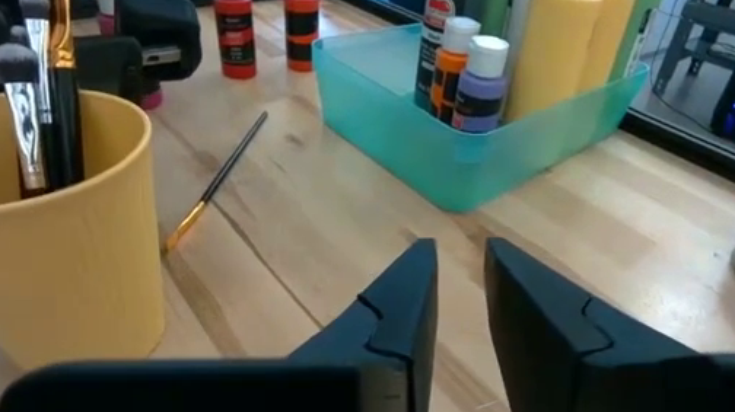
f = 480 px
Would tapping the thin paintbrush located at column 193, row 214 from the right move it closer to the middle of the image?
no
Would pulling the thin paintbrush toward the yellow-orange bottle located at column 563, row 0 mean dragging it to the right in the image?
yes
